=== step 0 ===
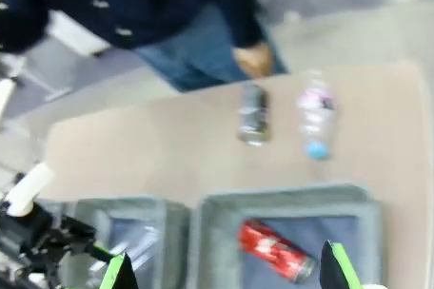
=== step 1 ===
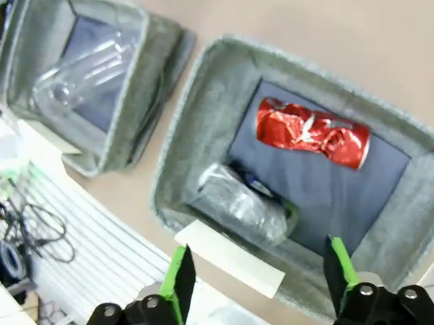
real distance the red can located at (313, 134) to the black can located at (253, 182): 108 millimetres
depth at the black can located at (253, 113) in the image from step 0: 648 millimetres
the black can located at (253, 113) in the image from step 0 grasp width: 53 millimetres
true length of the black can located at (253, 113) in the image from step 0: 119 millimetres
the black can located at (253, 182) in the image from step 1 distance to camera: 365 millimetres
